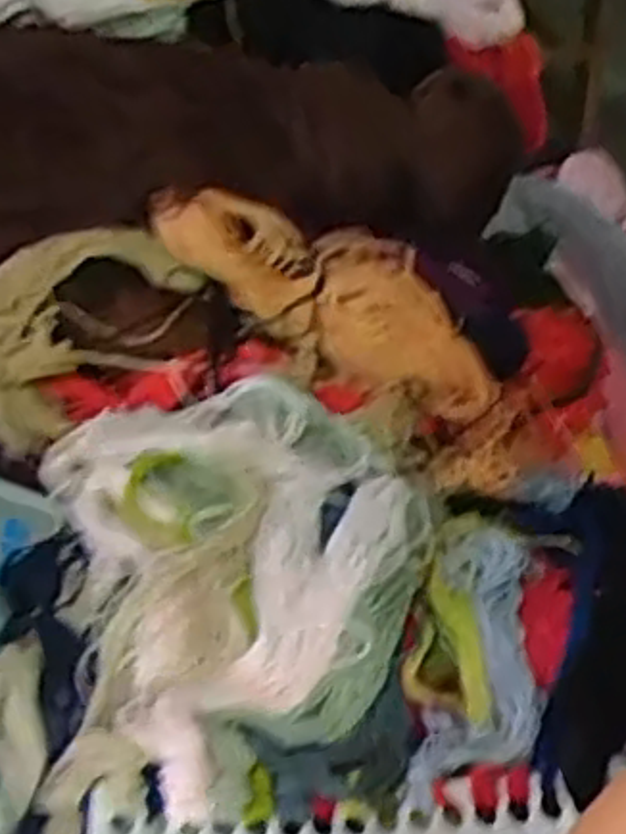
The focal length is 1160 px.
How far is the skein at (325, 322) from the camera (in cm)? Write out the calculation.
Edge pixels: (168, 194), (499, 491)
Real size ≈ 25.5 cm
Apparent size = √((499 − 168)² + (491 − 194)²) = 445 px
Distance from the camera = focal length × real size / apparent size = 1160 × 25.5 / 445 = 66.5 cm
